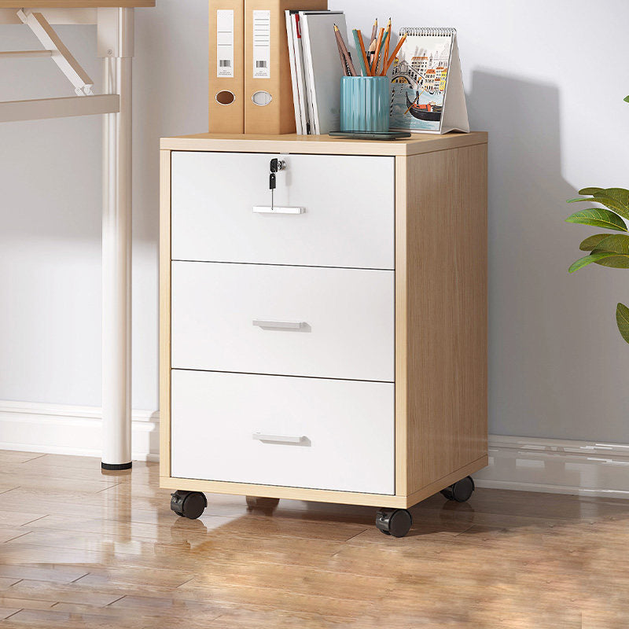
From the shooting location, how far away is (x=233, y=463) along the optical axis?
3.52m

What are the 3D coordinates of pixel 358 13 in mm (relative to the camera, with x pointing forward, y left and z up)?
(4014, -96, 648)

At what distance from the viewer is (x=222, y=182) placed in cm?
341

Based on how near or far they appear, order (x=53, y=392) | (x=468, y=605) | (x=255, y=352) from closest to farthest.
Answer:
(x=468, y=605), (x=255, y=352), (x=53, y=392)

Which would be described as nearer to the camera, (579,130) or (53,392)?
(579,130)

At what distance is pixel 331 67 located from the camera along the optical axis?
12.2ft

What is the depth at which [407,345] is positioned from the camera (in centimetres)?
331

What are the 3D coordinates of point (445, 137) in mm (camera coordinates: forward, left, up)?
(3508, -247, 333)

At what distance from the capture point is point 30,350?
4.57 metres

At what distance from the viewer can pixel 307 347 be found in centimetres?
340

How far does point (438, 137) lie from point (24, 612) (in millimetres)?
1213

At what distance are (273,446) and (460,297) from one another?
0.50 metres

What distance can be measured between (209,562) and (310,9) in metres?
1.18

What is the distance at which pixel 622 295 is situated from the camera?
152 inches

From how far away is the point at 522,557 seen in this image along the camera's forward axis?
3.29 m

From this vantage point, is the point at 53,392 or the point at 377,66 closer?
the point at 377,66

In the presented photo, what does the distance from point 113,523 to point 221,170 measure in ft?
2.38

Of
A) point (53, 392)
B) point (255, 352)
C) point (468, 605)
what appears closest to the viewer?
point (468, 605)

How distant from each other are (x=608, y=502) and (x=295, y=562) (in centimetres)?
88

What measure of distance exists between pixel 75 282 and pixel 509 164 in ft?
3.76

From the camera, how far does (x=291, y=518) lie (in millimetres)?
3664

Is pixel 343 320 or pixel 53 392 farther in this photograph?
pixel 53 392

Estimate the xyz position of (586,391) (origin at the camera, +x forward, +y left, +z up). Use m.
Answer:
(3.94, -0.58, -0.16)
